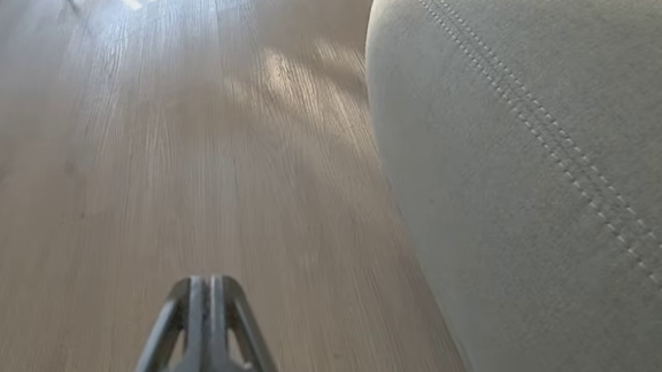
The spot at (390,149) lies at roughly 534 millimetres from the camera.
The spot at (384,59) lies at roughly 494 millimetres from the camera.
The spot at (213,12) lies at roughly 1308 millimetres from the camera.
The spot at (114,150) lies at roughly 975 millimetres from the camera.
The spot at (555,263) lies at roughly 292 millimetres from the camera.
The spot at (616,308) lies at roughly 259 millimetres from the camera.
